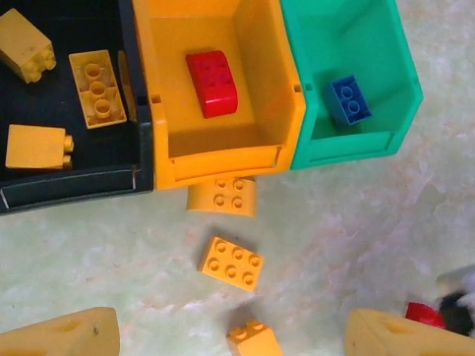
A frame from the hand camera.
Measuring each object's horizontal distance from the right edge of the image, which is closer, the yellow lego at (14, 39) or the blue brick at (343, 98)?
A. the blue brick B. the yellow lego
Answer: A
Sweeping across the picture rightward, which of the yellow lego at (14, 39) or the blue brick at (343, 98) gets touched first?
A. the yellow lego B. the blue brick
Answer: A
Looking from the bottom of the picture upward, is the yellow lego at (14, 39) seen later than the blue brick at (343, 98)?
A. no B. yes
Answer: B
